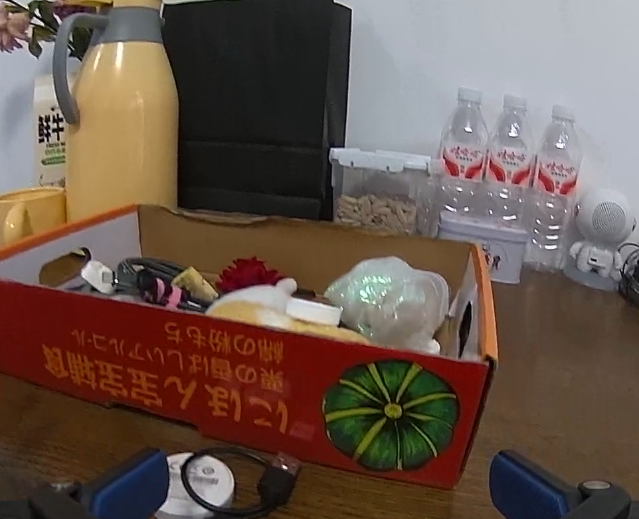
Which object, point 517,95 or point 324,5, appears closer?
point 324,5

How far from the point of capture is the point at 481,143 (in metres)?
0.608

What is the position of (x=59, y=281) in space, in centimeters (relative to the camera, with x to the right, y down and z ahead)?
(-21.3, 1.1, 36.6)

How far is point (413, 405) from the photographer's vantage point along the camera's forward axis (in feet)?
0.647

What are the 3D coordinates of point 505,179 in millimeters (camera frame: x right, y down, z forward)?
(233, -107, 591)

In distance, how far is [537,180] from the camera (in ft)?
1.909

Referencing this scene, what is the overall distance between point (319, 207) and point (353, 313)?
34.0 cm

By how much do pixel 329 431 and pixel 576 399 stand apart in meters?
0.192

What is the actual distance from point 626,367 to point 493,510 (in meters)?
0.239

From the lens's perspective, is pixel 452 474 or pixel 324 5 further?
pixel 324 5

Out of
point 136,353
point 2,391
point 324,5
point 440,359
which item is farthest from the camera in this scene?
point 324,5

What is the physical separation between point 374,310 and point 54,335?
179 millimetres

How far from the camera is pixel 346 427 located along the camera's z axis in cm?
20.9

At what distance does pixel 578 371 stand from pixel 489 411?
116 mm

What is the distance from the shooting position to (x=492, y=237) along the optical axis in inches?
21.12

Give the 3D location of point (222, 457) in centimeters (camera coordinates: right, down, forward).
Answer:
(-4.7, 9.4, 22.1)

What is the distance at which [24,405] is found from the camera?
0.244m

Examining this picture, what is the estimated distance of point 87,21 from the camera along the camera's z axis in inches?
17.96

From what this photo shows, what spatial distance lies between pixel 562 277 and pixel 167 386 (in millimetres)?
536

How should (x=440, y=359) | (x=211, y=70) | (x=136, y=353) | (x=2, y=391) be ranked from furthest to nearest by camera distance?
1. (x=211, y=70)
2. (x=2, y=391)
3. (x=136, y=353)
4. (x=440, y=359)

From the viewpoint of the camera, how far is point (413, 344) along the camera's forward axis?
0.910 ft

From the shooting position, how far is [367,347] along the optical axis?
0.642 feet

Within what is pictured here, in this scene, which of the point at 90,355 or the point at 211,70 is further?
the point at 211,70
